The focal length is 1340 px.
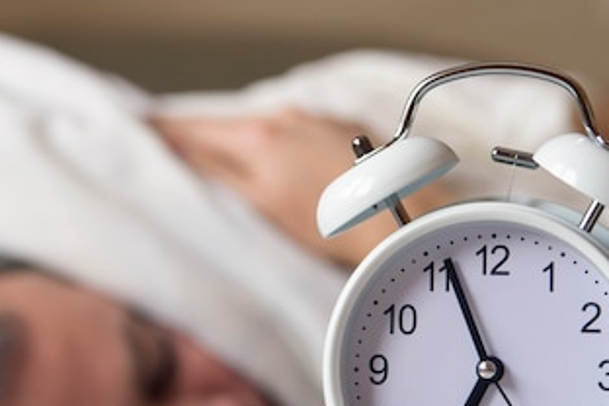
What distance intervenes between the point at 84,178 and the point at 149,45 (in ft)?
2.69

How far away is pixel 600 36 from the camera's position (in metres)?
2.62

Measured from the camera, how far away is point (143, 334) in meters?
1.37

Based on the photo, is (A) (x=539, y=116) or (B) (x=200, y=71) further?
(B) (x=200, y=71)

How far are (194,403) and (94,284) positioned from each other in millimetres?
164

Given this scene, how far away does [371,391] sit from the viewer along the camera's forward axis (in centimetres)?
63

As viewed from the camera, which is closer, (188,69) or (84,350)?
(84,350)

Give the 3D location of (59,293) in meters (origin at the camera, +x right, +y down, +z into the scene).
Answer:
(-0.25, 0.09, 1.35)

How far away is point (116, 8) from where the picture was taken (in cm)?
224

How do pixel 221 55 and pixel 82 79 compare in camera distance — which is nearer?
pixel 82 79

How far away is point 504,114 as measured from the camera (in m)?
1.65

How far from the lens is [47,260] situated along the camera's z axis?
141 cm

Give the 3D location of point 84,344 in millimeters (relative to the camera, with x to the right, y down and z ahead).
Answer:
(-218, 141, 1313)

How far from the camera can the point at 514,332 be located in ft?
2.02

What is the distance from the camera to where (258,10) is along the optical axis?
235 centimetres

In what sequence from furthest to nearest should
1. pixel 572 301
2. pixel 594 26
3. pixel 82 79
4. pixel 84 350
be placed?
pixel 594 26, pixel 82 79, pixel 84 350, pixel 572 301

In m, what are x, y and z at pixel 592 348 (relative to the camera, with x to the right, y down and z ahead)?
(0.13, 0.07, 0.61)

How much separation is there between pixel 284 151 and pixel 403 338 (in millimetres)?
902

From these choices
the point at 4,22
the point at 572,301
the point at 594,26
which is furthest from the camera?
the point at 594,26

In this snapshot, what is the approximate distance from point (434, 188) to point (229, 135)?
31 cm

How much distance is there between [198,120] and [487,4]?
1071 millimetres

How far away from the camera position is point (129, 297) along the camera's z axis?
1.40 m

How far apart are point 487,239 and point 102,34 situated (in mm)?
1695
